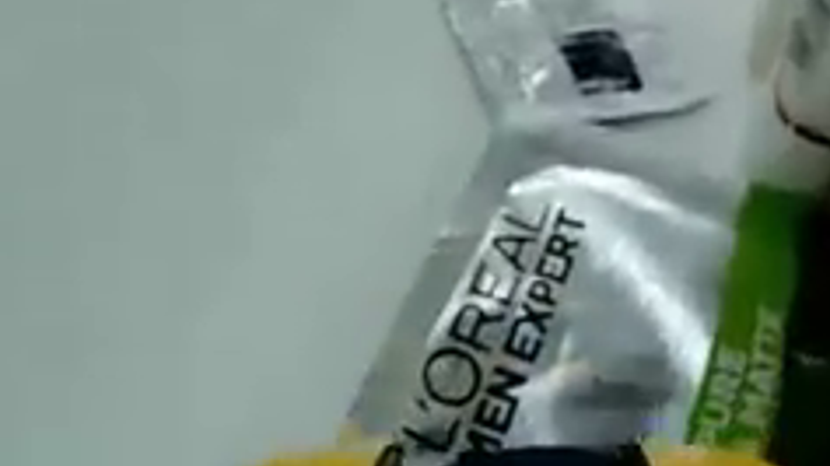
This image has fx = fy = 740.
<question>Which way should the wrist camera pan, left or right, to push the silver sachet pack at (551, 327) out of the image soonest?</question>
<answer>left</answer>
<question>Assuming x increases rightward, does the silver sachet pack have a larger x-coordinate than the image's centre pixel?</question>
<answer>yes</answer>
